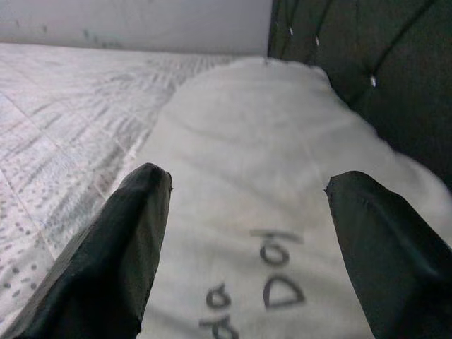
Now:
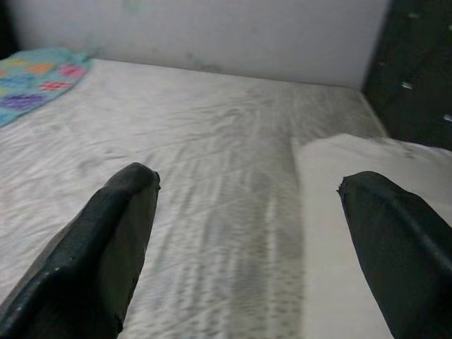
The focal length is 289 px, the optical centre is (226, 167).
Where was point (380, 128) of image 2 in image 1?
hidden
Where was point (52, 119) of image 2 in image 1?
out of view
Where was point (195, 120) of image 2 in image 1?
[74, 84]
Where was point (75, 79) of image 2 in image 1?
out of view
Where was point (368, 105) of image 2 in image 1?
hidden
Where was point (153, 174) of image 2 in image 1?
on the gripper
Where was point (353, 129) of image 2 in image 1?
hidden
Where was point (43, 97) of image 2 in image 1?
out of view
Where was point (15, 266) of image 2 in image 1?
out of view
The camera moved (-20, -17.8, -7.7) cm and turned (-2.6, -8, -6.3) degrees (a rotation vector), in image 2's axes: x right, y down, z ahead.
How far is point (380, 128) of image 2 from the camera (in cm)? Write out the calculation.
Same point in image 1: hidden, so can't triangulate
Depth ≈ 102.2 cm
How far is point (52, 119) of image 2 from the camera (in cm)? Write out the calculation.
Same point in image 1: out of view, so can't triangulate
Depth ≈ 95.0 cm
